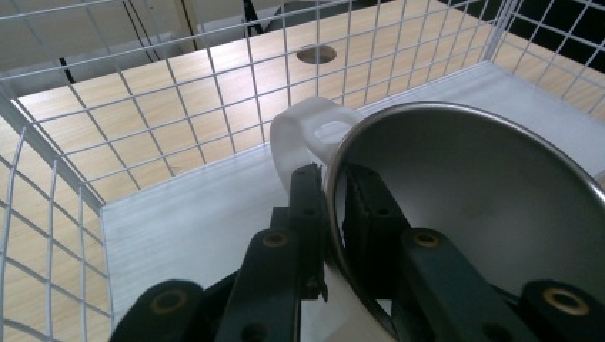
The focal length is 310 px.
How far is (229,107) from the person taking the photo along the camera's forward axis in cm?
30.8

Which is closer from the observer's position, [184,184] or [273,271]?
[273,271]

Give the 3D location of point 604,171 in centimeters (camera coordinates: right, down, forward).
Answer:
(22.8, 0.0, 23.3)

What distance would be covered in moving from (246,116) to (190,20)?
163.9cm

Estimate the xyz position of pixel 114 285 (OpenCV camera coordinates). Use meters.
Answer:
(-0.110, 0.067, 0.180)

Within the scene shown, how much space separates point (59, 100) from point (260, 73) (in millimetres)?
217

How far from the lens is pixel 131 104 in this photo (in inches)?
12.53

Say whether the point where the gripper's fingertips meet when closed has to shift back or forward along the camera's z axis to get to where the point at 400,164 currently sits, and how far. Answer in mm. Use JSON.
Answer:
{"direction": "forward", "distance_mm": 39}

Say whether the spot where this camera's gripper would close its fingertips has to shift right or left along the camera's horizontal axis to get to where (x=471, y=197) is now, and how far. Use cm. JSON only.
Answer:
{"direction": "right", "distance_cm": 7.3}

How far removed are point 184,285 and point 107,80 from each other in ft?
1.225

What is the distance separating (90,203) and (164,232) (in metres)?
0.059

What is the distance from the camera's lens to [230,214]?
21.1 cm

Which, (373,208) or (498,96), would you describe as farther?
(498,96)

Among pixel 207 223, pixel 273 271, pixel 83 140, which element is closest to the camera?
pixel 273 271

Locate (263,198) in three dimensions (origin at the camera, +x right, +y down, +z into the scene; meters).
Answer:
(-0.028, 0.019, 0.219)

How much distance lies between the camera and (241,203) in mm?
217

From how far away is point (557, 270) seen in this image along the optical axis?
0.110m

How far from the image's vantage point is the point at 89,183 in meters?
0.208

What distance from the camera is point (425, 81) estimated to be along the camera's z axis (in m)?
0.313

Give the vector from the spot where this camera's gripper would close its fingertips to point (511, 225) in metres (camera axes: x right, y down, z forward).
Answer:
(0.083, 0.017, 0.022)

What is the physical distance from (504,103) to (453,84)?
49 mm

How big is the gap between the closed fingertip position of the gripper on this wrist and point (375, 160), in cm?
4.2

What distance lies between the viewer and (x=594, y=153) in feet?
0.794

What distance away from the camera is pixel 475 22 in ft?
1.398

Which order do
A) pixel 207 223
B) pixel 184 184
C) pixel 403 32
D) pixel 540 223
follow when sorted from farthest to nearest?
pixel 403 32 → pixel 184 184 → pixel 207 223 → pixel 540 223

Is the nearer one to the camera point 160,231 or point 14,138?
point 160,231
